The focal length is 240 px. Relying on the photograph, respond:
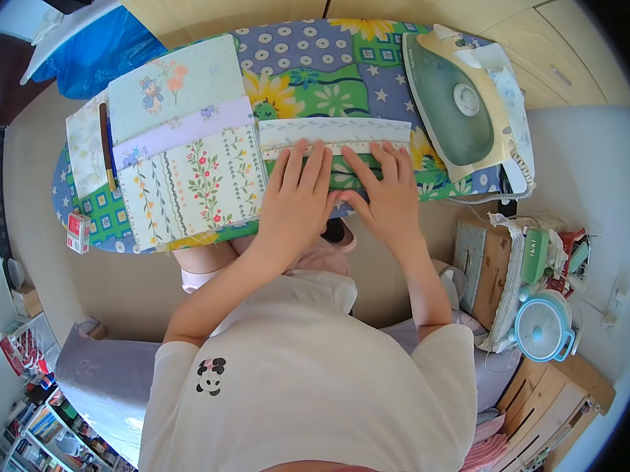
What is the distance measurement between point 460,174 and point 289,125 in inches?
9.28

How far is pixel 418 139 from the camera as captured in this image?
0.309 meters

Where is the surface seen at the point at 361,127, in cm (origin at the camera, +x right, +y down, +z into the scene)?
(6.3, -14.3, 29.3)

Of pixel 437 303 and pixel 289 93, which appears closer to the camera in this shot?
pixel 289 93

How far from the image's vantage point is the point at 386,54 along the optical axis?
0.271 metres

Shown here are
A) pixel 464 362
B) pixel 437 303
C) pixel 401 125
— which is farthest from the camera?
pixel 437 303

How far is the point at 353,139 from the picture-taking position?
0.303 m

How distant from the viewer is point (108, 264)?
0.713 m

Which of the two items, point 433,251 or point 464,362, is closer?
point 464,362

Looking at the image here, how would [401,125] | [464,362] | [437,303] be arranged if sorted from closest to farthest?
[464,362], [401,125], [437,303]

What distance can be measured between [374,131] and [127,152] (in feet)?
1.119

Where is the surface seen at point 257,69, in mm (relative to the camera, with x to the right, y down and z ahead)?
(-69, -219, 255)

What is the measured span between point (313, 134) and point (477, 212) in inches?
29.43

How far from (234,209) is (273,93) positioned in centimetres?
15.9

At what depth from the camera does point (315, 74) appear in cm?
26.9

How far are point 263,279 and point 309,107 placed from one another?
0.227 metres

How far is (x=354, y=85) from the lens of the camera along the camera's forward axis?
0.280 metres

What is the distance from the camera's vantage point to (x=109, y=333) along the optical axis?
81.0cm

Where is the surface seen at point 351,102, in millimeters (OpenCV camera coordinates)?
(52, -177, 285)

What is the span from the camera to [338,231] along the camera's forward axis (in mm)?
705

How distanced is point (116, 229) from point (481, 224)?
1.005 m

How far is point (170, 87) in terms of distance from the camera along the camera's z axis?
0.237m
